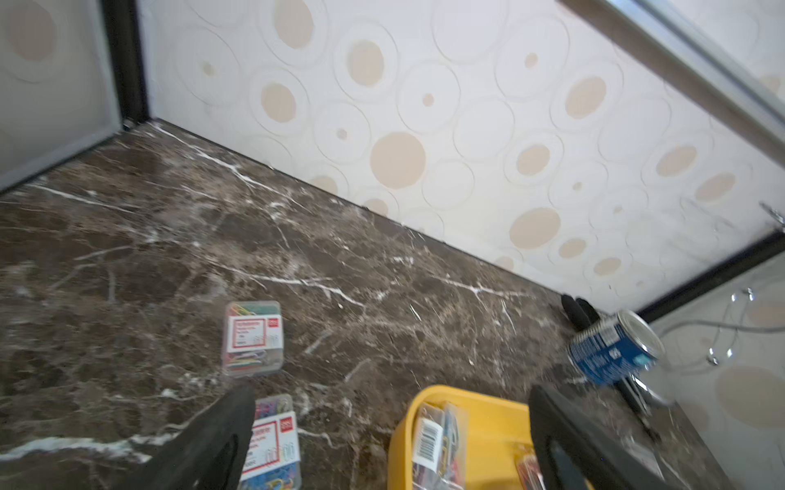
- Please give the three-axis offset from the jaws to the yellow plastic tray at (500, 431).
- Right: 13.3 cm, down: 24.7 cm, forward: 13.6 cm.
